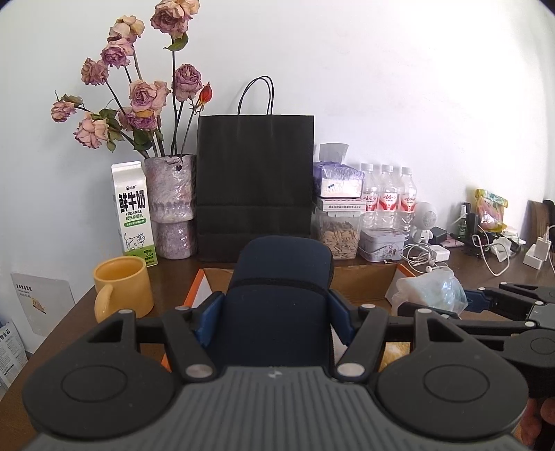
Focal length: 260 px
1. Identify the one closer to the camera: the dark navy case at 281,298 or the milk carton at 134,215.
The dark navy case is closer.
2. Along the viewing direction, how far away is the seed jar at 338,234?
I'd say 58.4 centimeters.
3. As seen in the photo, which lies farther from the camera: the plastic bag at 430,290 or the yellow mug at 121,290?
the yellow mug
4. Report the depth difference of the tin at 382,245 with respect to the open cardboard box at 361,283.
Depth difference is 16.8 centimeters.
5. Which sits further from the lens, point 398,222 or the black paper bag at 255,187?
Point 398,222.
6. Distance between the tin at 382,245 and the seed jar at 338,234 please
Roughly 11.2 centimeters in a straight line.
